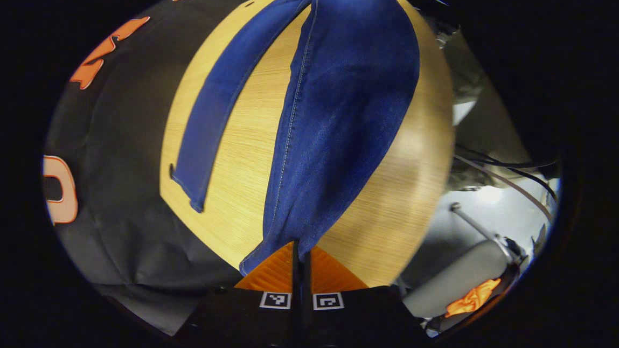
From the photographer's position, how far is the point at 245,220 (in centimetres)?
24.6

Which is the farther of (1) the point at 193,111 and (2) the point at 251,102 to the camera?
(1) the point at 193,111

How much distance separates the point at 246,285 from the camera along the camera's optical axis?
72mm

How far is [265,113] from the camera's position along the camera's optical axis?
223 millimetres

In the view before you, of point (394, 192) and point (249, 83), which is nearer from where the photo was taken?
point (394, 192)

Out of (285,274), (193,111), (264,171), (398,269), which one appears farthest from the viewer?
(193,111)

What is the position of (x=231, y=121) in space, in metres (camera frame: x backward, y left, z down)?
(-0.260, 0.132, -0.102)

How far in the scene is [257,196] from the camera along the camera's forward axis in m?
0.232

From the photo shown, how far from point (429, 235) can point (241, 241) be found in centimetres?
27.3

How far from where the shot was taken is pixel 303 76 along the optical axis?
18.3 centimetres

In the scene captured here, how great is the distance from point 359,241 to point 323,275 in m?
0.098

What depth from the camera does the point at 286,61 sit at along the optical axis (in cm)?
20.5

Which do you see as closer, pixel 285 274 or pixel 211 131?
pixel 285 274

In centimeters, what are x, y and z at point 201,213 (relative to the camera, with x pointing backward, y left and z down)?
(-31.9, 23.9, 10.1)

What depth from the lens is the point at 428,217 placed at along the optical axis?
142 millimetres

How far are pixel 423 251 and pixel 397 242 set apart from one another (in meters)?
0.036

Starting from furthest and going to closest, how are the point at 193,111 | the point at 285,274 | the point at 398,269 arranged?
1. the point at 193,111
2. the point at 398,269
3. the point at 285,274

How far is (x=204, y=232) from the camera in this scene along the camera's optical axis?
31.7 centimetres

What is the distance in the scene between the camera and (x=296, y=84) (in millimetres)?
189

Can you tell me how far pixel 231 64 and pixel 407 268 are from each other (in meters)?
0.486

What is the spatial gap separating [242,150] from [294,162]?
0.105m

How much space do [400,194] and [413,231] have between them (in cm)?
5.0

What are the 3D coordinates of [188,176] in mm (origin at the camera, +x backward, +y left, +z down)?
(-338, 288, 8)
